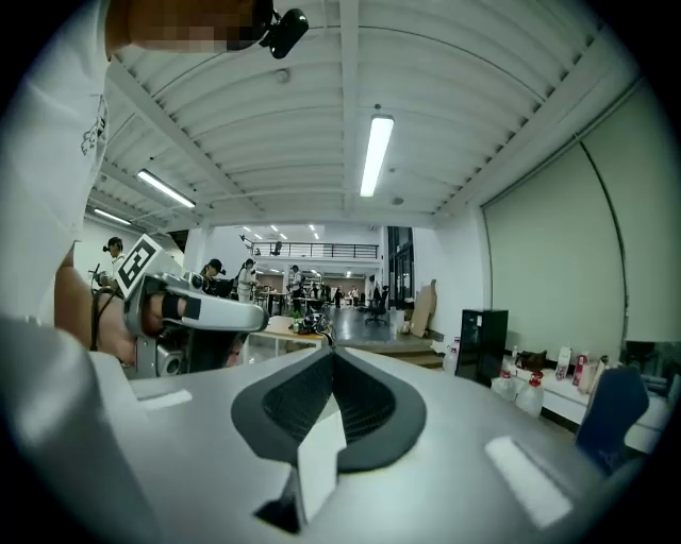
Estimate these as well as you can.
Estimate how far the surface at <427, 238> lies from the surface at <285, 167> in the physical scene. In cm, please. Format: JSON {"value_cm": 347.0}
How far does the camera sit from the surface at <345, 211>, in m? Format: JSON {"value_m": 3.127}
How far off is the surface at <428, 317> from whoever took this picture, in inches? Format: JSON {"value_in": 123.8}
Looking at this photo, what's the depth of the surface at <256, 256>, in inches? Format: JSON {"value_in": 221.8}
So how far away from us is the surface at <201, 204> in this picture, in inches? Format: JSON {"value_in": 113.1}
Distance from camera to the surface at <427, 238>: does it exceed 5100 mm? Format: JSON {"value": false}
